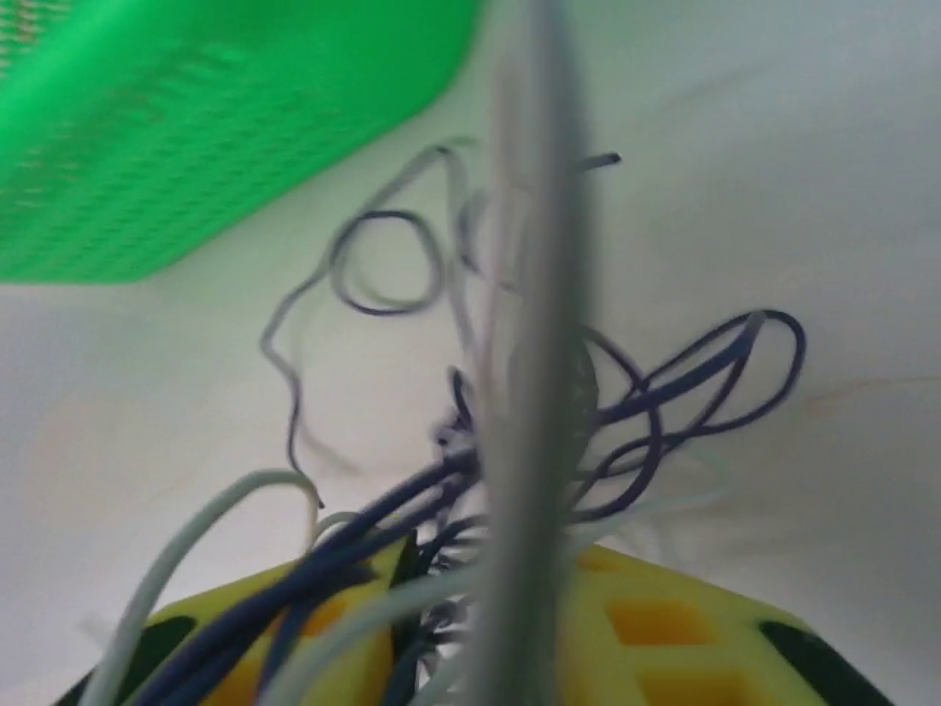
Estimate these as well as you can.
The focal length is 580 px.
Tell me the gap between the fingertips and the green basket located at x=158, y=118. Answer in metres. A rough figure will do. About 0.12 meters straight-line.
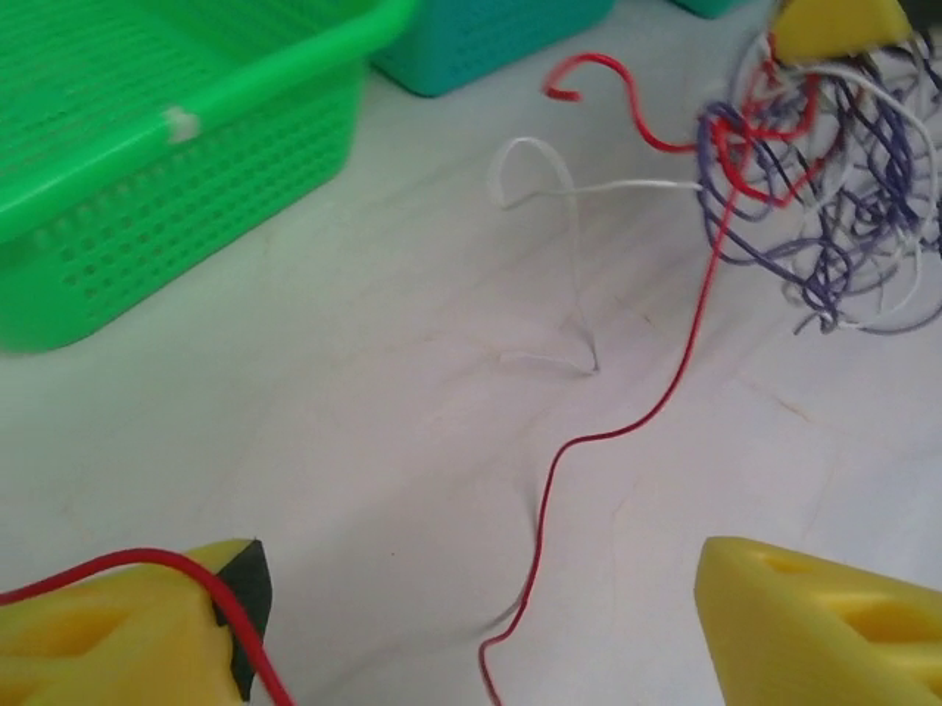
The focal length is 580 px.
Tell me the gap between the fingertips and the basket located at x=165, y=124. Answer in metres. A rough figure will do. About 0.16 meters straight-line.
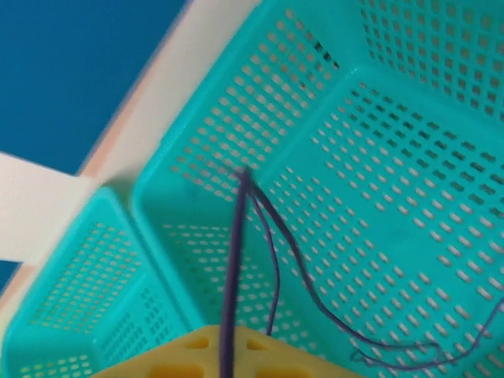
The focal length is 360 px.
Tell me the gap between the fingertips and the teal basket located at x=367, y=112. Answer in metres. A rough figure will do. About 0.27 meters straight-line.
